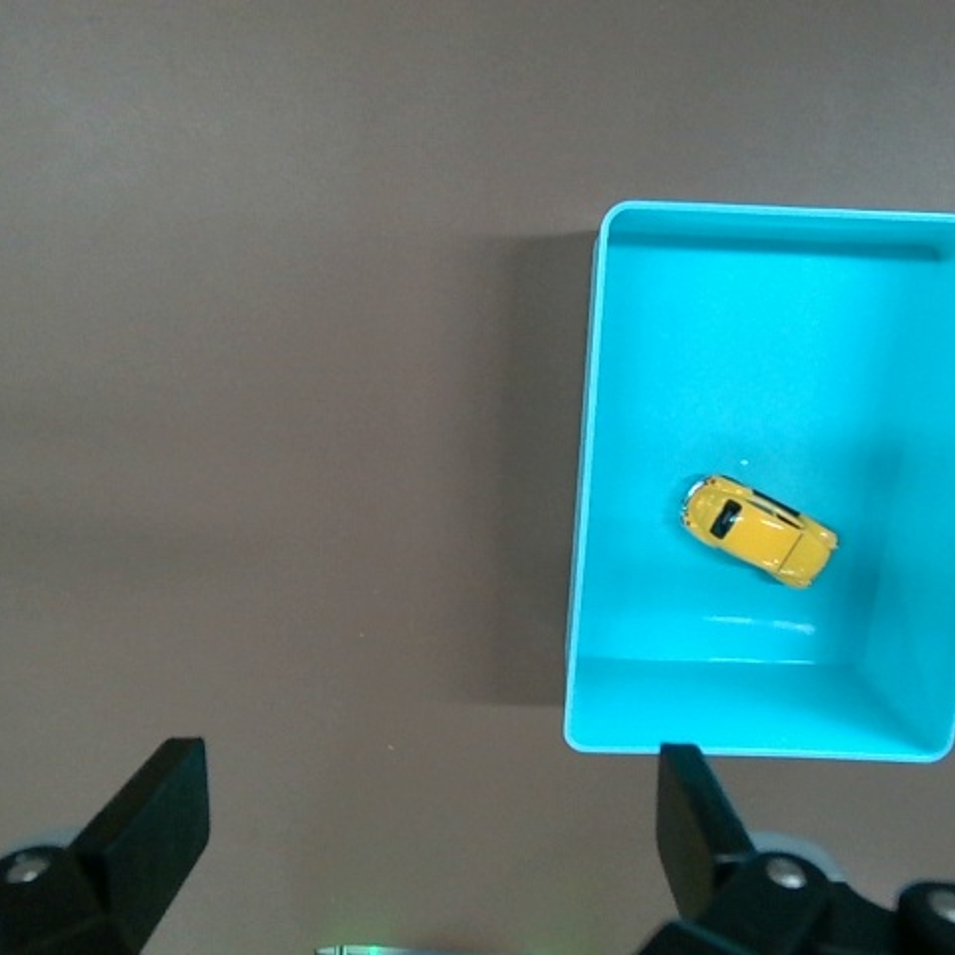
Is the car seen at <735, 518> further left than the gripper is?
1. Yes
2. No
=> 2
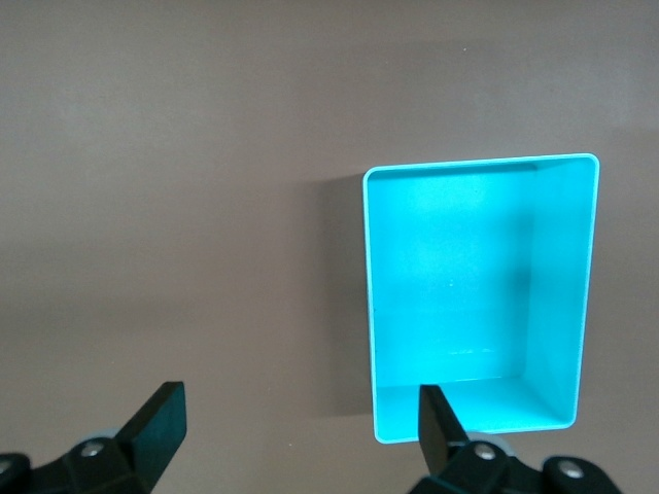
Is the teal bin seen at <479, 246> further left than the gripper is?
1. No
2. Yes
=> 1
